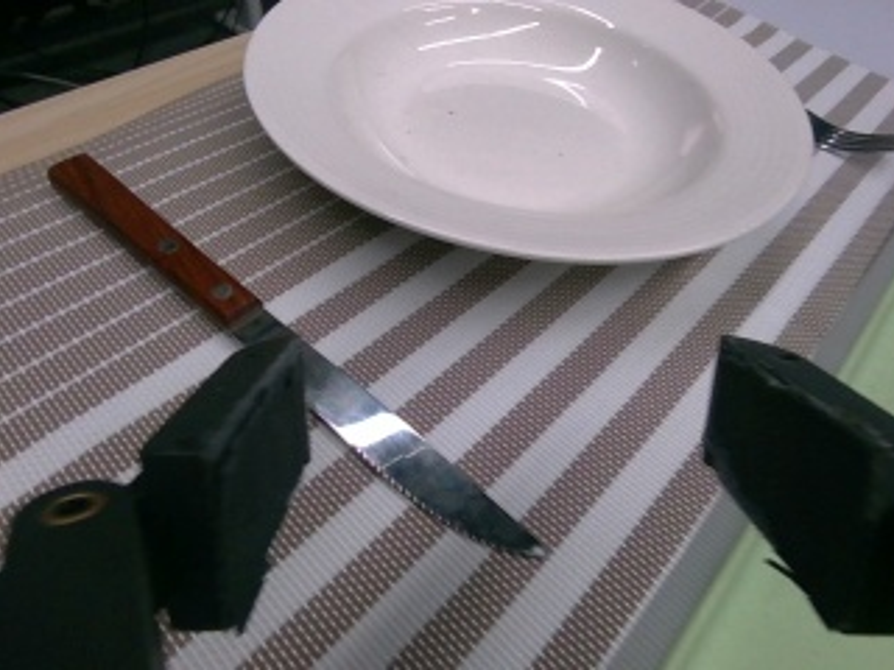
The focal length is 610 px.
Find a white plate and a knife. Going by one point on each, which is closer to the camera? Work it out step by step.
White plate: pixel (571, 132), depth ≈ 25.8 cm
Knife: pixel (395, 453), depth ≈ 16.3 cm
Compare the depths: 16.3 < 25.8
Closer to the camera: knife
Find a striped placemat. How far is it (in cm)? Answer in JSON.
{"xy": [37, 347], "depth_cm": 17.3}
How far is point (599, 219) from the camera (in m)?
0.192
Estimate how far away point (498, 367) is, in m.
0.185
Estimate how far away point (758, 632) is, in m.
0.142
